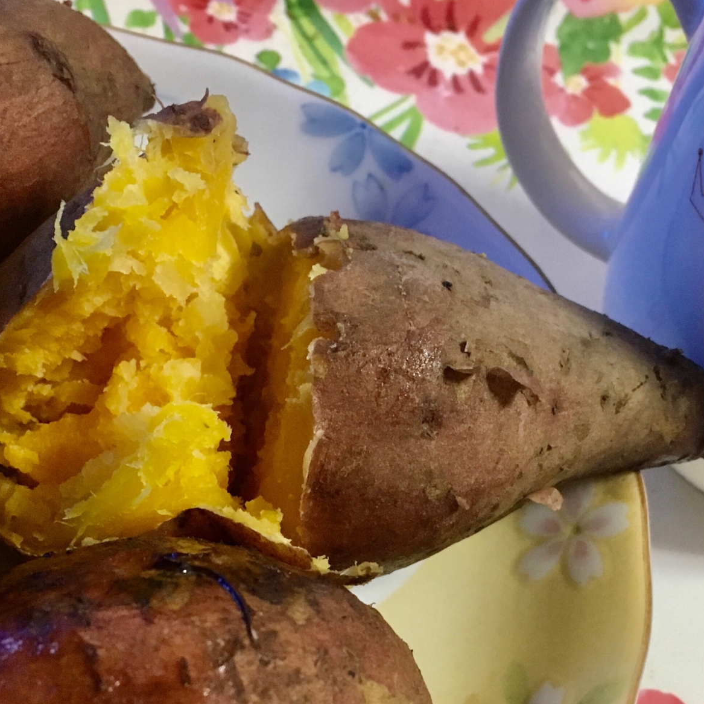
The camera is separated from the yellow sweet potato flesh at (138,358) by 0.257 meters.
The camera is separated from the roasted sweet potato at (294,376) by 0.251 meters.
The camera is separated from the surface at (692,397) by 0.280 meters.
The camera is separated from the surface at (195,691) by 0.217 meters.
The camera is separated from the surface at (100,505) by 0.249 meters.
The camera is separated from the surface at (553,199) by 0.323 meters.
